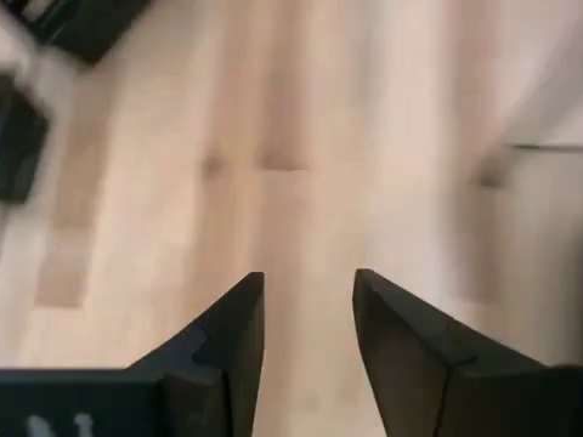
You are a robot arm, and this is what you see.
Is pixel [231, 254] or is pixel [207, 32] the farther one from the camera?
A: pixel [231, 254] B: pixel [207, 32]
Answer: B: pixel [207, 32]
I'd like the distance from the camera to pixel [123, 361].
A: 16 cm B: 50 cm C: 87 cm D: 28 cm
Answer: D: 28 cm
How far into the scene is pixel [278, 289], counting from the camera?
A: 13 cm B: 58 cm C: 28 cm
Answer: C: 28 cm
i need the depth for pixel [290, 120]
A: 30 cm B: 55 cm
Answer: A: 30 cm
